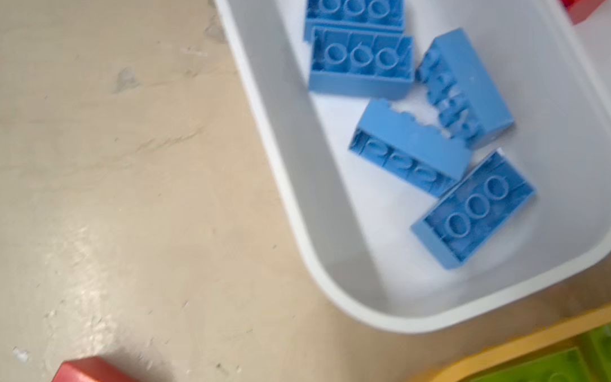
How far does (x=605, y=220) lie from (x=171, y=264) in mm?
224

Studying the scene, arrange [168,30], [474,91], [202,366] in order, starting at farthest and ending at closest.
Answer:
1. [168,30]
2. [474,91]
3. [202,366]

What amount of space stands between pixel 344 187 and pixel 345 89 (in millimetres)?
59

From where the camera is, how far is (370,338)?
8.52 inches

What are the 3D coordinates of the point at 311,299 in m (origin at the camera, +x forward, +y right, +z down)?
(0.221, 0.003, 0.060)

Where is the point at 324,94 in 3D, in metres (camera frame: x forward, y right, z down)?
(0.259, 0.012, -0.059)

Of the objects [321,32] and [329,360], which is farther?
[321,32]

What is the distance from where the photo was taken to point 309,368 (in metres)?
0.209

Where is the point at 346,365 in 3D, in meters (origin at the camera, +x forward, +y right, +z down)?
(0.211, 0.023, 0.093)

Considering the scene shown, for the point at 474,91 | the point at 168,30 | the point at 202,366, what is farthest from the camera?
the point at 168,30

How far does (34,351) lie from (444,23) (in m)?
0.322

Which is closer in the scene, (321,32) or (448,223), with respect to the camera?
(448,223)

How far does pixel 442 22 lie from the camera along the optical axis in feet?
0.907

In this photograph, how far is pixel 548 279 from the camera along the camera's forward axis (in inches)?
6.53

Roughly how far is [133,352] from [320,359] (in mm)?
105

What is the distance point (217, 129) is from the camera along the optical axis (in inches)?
9.82

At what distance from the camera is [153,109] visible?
0.824 ft

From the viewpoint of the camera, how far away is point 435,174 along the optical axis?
22.4 centimetres

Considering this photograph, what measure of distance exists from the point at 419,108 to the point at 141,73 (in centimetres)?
18.8

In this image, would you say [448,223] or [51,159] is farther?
[51,159]

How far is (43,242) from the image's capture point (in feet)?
0.725

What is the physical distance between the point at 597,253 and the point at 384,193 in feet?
0.356

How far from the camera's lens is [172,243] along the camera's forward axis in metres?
0.226
